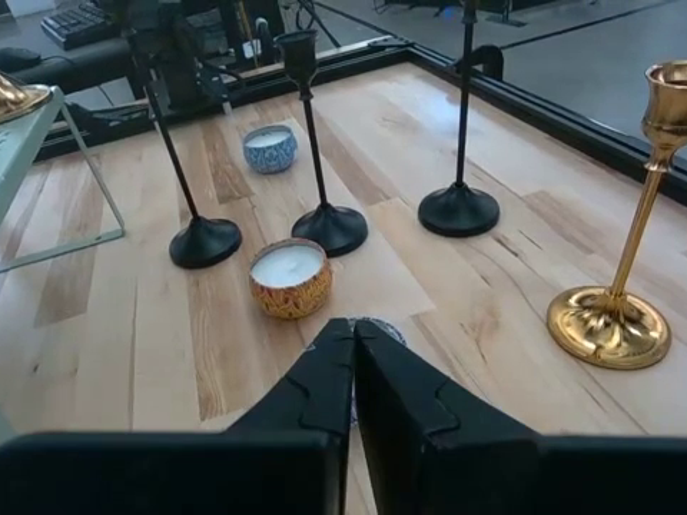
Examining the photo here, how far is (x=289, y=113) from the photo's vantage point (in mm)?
661

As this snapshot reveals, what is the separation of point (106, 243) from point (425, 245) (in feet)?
1.036

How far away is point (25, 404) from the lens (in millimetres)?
304

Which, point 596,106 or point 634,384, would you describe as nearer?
point 634,384

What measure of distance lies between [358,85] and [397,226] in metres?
0.384

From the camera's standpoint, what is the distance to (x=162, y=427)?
0.278 metres

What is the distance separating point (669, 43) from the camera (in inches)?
114.62

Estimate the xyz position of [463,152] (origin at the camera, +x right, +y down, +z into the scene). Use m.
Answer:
(0.095, -0.084, 0.378)

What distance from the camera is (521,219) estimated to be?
39.9cm

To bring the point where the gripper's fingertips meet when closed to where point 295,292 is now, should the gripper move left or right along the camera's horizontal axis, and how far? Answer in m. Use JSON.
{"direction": "left", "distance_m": 0.036}

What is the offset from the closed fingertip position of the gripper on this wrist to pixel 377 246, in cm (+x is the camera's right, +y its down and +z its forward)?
(2.5, -2.8, 28.4)

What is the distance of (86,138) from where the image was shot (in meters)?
0.669

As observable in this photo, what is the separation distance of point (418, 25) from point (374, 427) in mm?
4509

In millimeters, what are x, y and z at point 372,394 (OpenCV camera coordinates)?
(5, 24, 82)

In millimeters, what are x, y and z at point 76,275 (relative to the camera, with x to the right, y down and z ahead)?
(-253, 17, 418)

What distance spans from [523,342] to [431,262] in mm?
98

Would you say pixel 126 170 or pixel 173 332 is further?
pixel 126 170

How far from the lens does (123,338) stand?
1.130 feet

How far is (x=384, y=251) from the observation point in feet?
1.276

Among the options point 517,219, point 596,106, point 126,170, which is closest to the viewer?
point 517,219

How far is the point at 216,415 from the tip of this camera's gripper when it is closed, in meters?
0.205

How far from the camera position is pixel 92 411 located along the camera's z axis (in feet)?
0.963

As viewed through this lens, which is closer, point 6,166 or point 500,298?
point 6,166

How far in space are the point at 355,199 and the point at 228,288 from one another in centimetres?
15.8

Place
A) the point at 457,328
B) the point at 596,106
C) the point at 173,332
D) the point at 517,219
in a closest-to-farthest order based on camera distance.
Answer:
1. the point at 457,328
2. the point at 173,332
3. the point at 517,219
4. the point at 596,106

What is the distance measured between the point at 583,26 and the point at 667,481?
389.0 centimetres

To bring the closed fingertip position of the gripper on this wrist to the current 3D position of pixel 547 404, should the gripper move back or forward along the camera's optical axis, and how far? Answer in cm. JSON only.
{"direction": "forward", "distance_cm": 15.2}
